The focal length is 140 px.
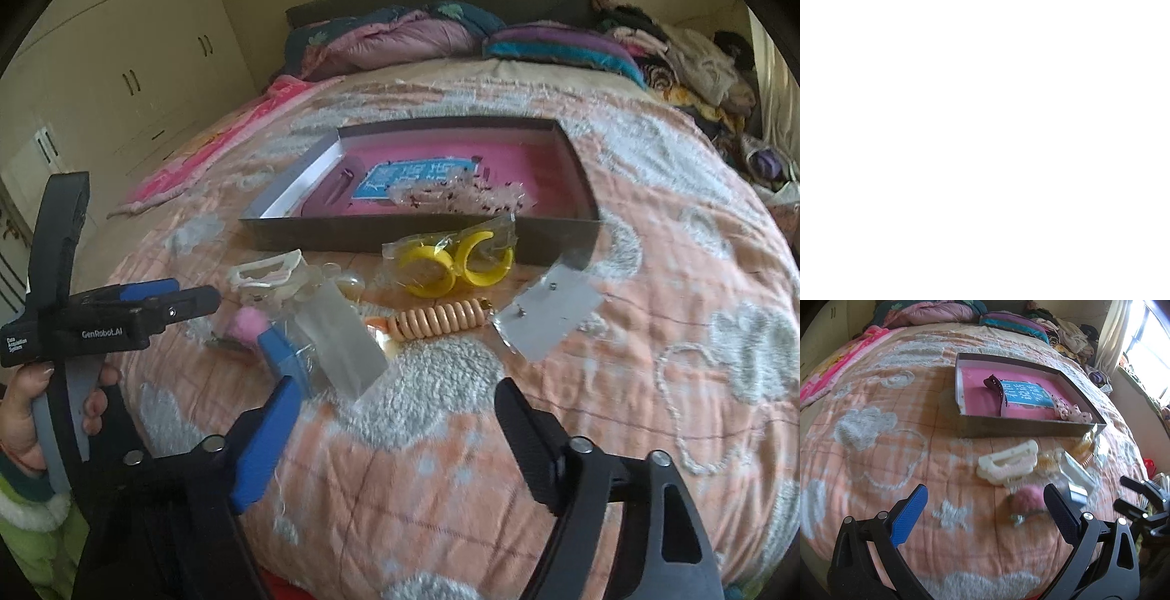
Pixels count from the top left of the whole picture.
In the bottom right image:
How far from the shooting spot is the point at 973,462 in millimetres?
166

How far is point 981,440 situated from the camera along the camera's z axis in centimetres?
18.4

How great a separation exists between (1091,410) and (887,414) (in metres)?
0.409

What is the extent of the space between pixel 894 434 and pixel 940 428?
65 millimetres

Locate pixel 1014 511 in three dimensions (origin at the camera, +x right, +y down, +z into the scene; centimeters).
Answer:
(3.0, 6.4, 13.0)

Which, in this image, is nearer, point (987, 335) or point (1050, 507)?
point (1050, 507)

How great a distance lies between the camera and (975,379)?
0.273 m

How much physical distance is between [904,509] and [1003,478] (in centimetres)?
9.9

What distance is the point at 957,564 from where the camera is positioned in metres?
0.105

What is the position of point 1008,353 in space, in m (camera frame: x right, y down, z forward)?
(0.080, -0.322, 0.405)

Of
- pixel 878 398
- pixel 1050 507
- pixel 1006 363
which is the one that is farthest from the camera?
pixel 1006 363

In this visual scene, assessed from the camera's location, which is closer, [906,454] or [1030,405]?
[906,454]

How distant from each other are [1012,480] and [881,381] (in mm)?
321

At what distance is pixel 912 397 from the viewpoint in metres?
0.210

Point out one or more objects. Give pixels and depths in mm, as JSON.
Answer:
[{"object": "dark hair clip", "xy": [996, 390], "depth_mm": 237}, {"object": "pink pompom clip", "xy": [1029, 498], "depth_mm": 129}]

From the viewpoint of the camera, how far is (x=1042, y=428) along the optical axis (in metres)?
0.188

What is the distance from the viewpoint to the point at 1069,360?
0.583 m

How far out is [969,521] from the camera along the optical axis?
0.429 ft
